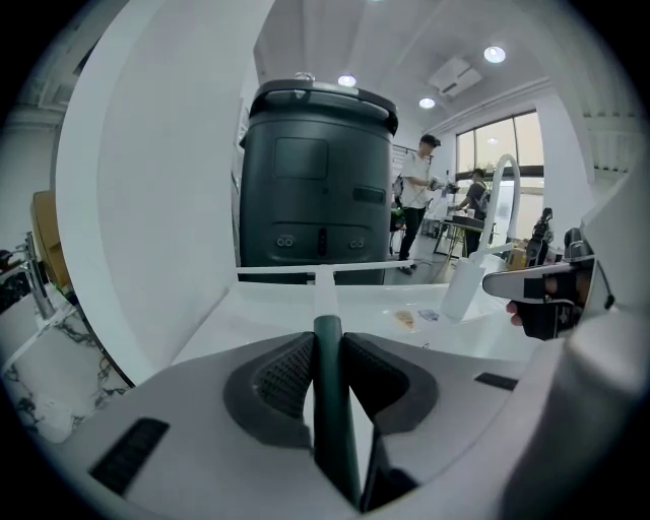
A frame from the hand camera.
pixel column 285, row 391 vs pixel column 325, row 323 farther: Pixel column 325, row 323
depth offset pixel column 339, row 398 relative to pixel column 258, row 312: -6 inches
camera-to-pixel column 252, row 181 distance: 16 inches
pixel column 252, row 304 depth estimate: 10 inches
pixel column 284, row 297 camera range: 11 inches
